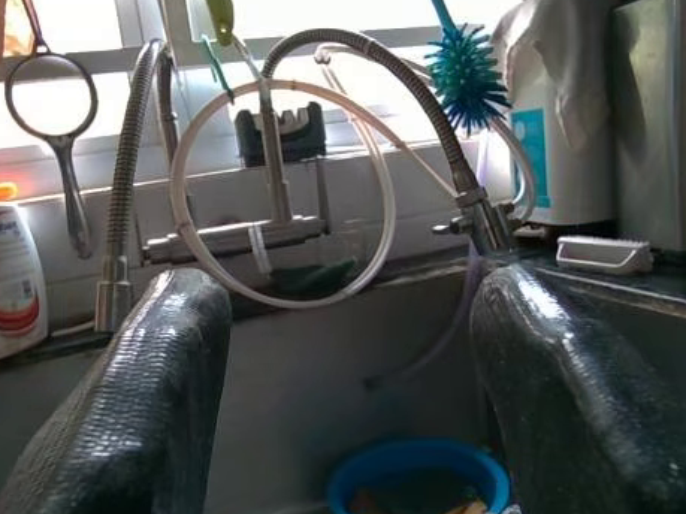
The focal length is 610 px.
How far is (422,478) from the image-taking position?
60.2cm

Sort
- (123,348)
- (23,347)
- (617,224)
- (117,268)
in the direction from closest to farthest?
(123,348) < (117,268) < (23,347) < (617,224)

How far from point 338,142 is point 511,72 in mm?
195

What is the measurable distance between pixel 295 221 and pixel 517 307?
51.4 centimetres

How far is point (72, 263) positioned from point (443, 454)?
0.420 m

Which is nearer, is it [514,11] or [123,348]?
[123,348]

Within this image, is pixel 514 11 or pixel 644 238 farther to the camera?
pixel 514 11

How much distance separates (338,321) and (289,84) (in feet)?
0.794

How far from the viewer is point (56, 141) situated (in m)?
0.554

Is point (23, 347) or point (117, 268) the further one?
point (23, 347)

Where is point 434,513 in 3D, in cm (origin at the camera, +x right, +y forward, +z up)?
(8.5, 55.6, -24.1)

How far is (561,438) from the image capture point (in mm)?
71

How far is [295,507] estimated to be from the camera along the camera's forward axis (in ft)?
1.992

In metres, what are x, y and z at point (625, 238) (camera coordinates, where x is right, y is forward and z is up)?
(0.268, 0.576, 0.018)

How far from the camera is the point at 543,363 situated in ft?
0.252

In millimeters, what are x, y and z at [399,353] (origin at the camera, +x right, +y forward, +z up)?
(60, 640, -104)

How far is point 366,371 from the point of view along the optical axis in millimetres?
627

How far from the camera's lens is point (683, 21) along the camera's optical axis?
19.61 inches

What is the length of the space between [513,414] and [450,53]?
1.546ft

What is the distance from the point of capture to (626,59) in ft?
1.808

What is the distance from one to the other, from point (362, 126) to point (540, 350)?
0.599 m

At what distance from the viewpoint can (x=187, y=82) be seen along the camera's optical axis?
22.29 inches

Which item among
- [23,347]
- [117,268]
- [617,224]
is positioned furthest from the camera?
[617,224]
